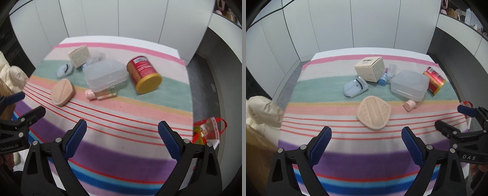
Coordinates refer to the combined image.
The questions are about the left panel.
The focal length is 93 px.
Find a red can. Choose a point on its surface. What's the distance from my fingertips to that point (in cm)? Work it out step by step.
Where the fingertips would meet: pixel (122, 120), depth ≈ 12.9 cm
Red can: pixel (142, 74), depth ≈ 16.0 cm
Ahead = object depth - fingertip depth = 16.0 - 12.9 = 3.1 cm
Right of the fingertips ≈ 3.6 cm
Down from the fingertips ≈ -7.4 cm
Total distance = √(ahead² + right² + down²) = √(3.1² + 3.6² + (-7.4)²) = 8.8 cm
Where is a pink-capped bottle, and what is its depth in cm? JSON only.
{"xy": [101, 92], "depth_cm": 17.3}
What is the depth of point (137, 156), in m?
0.136
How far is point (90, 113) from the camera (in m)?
0.176
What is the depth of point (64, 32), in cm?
100.1
